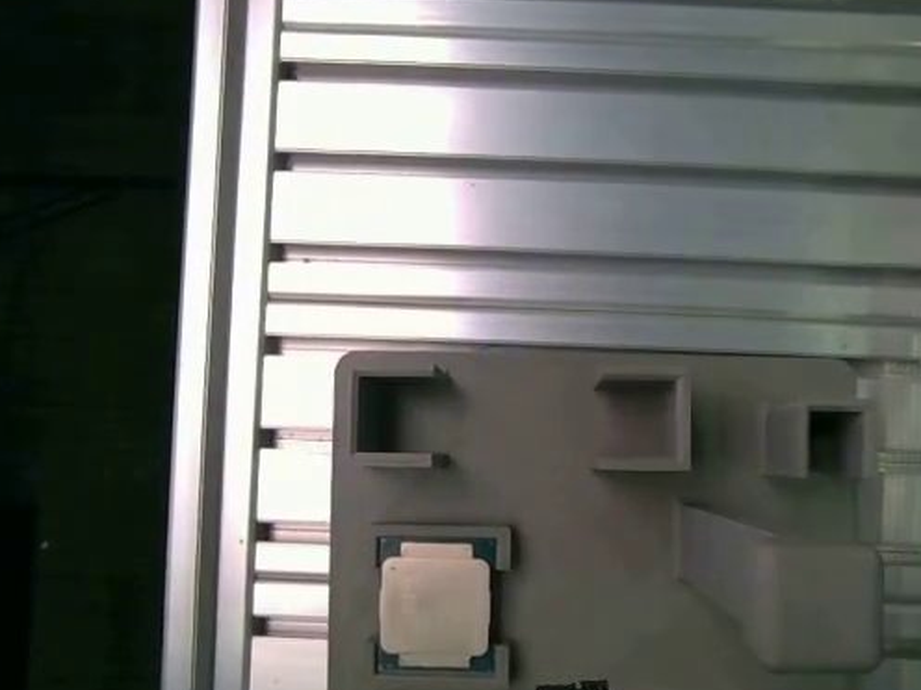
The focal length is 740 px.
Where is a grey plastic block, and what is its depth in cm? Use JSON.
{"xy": [804, 601], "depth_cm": 16.6}
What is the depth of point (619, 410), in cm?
30.7
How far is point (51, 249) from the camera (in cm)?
116.2
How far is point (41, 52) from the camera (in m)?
1.155
